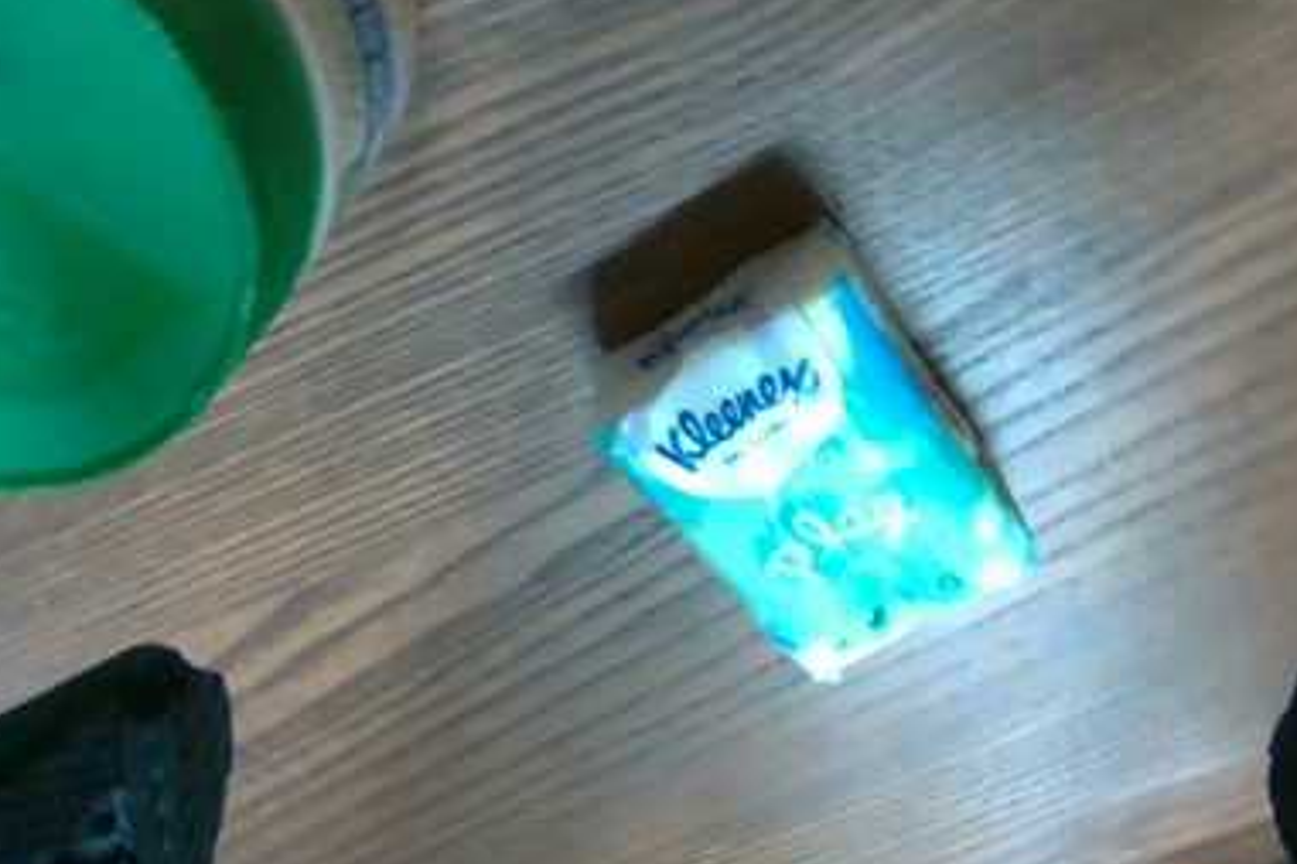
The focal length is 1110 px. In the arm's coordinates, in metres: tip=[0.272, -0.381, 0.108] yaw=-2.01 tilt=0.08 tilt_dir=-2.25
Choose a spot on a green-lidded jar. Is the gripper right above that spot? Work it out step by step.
Green-lidded jar: at (35, 29)
Going straight down, the gripper lands at: (685, 215)
Offset right in the picture ≈ -0.056 m
Offset up in the picture ≈ 0.052 m
Picture right, in the arm's axes = (cos(yaw), sin(yaw)) = (cos(-2.01), sin(-2.01)) = (-0.425, -0.905)
Picture up, in the arm's axes = (-sin(yaw), cos(yaw)) = (0.905, -0.425)
Move = offset right × picture right + offset up × picture up = -0.056 × (-0.425, -0.905) + 0.052 × (0.905, -0.425) = (0.071, 0.029) m
Goal = tip + move = (0.272, -0.381) + (0.071, 0.029) = (0.343, -0.352) m
Distance to move = √(0.071² + 0.029²) = 0.077 m
Lined up (within 0.02 m)? 0.077 ≥ 0.02, so no
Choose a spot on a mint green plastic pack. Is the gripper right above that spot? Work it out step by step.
Mint green plastic pack: at (786, 435)
Going straight down, the gripper lands at: (685, 215)
Offset right in the picture ≈ 0.016 m
Offset up in the picture ≈ -0.028 m
Picture right, in the arm's axes = (cos(yaw), sin(yaw)) = (cos(-2.01), sin(-2.01)) = (-0.425, -0.905)
Picture up, in the arm's axes = (-sin(yaw), cos(yaw)) = (0.905, -0.425)
Move = offset right × picture right + offset up × picture up = 0.016 × (-0.425, -0.905) + (-0.028) × (0.905, -0.425) = (-0.032, -0.003) m
Goal = tip + move = (0.272, -0.381) + (-0.032, -0.003) = (0.240, -0.384) m
Distance to move = √((-0.032)² + (-0.003)²) = 0.032 m
Lined up (within 0.02 m)? 0.032 ≥ 0.02, so no
